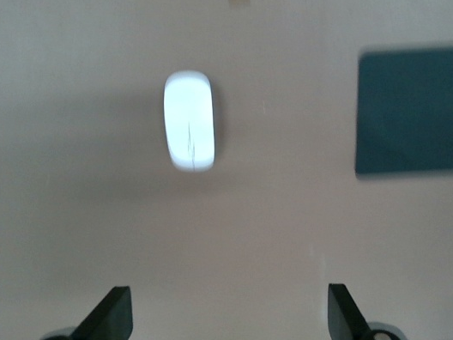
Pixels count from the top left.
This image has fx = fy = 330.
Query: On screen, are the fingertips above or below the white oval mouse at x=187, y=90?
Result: Below
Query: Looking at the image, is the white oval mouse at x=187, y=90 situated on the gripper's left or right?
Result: Left
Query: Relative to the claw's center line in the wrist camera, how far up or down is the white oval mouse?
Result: 5.1 in up
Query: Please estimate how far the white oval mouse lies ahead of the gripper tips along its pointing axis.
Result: About 9.4 in
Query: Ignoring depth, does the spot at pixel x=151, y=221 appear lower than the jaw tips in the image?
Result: No
